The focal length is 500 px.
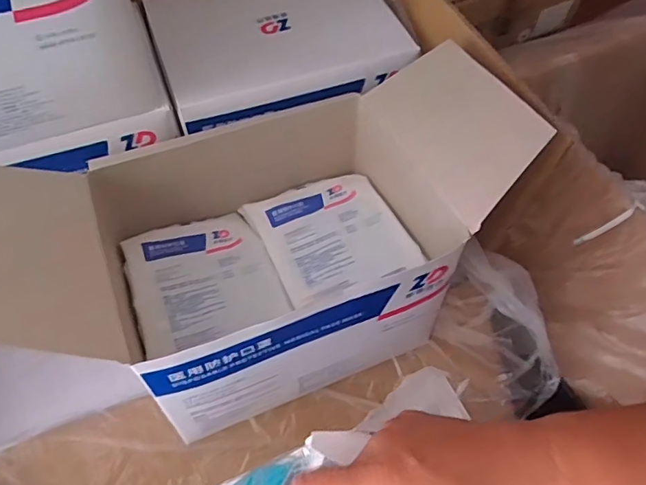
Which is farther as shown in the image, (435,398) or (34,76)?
(34,76)

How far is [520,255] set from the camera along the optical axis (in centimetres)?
64.8

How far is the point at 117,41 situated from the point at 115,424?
1.128 ft

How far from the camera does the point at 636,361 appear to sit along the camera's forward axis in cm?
59.1

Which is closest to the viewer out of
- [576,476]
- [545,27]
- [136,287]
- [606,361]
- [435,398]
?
[576,476]

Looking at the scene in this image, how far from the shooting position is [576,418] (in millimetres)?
239

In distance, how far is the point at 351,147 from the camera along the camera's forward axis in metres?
0.532

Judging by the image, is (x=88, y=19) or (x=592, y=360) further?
(x=592, y=360)

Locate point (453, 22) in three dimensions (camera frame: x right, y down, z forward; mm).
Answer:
(133, -225, 513)

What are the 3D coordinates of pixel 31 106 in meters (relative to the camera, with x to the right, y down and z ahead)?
(-0.246, -0.115, 0.416)

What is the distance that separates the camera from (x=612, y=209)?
622 millimetres

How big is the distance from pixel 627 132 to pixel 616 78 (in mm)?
123

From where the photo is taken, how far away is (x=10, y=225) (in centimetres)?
34.6

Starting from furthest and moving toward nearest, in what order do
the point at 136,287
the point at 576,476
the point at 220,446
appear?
1. the point at 220,446
2. the point at 136,287
3. the point at 576,476

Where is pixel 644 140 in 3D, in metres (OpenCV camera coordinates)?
(0.641, -0.204, 1.012)

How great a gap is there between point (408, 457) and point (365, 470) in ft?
0.066

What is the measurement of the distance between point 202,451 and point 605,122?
99.1 cm

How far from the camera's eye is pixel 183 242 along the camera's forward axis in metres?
0.487

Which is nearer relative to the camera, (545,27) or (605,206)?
(605,206)

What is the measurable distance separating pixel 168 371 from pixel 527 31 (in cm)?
97.4

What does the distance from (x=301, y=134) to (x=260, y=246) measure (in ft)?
0.422

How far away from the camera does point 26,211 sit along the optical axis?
0.358 m

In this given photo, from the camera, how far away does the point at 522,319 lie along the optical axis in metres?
0.543
